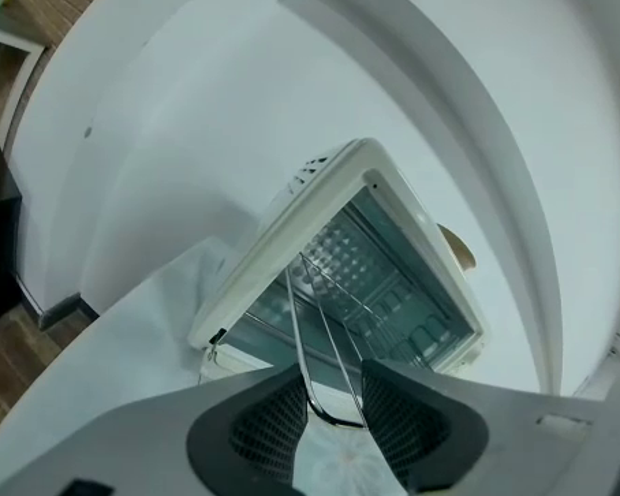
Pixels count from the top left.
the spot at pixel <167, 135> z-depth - 48.1 cm
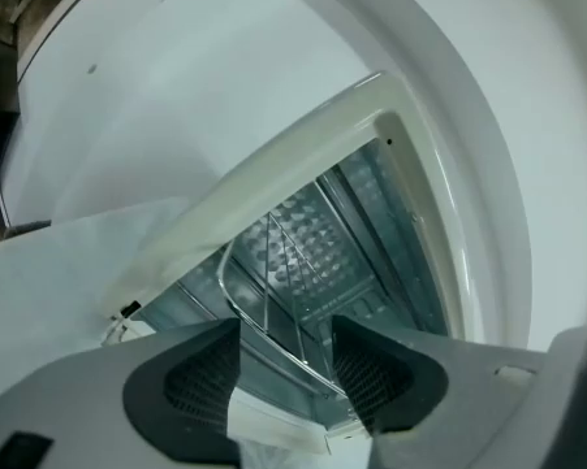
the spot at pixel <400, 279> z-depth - 20.2 cm
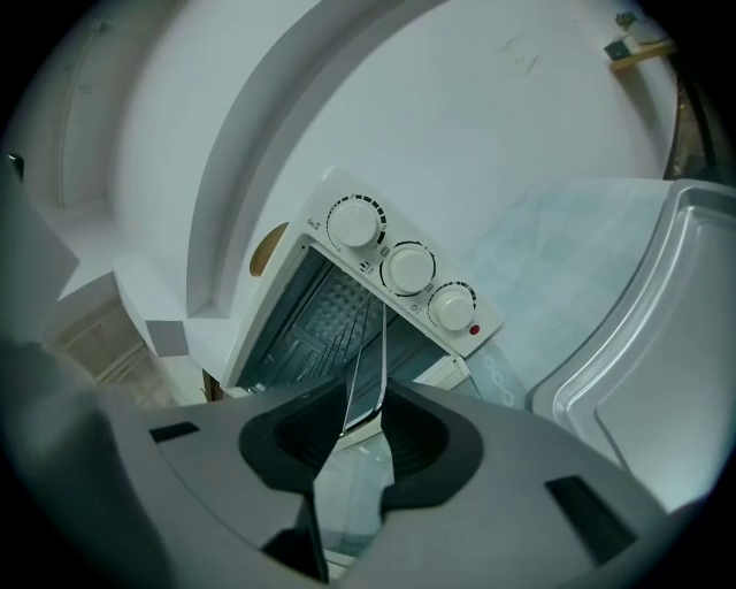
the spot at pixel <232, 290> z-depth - 69.2 cm
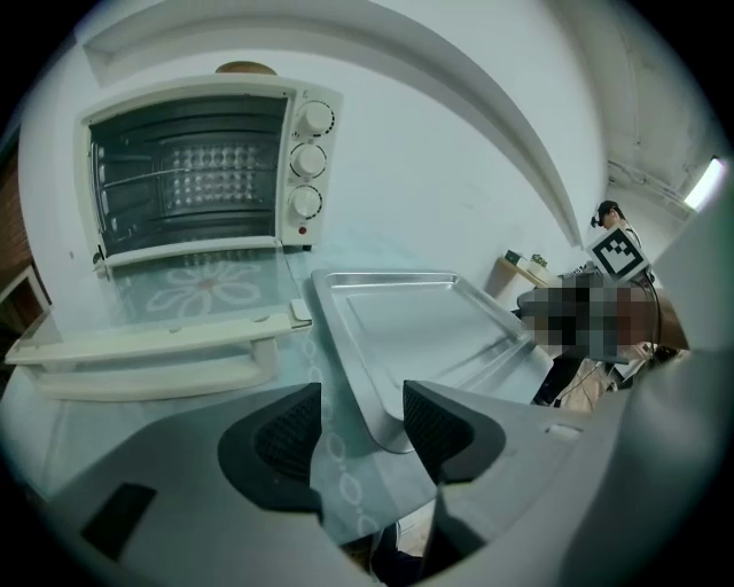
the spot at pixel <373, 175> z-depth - 54.1 cm
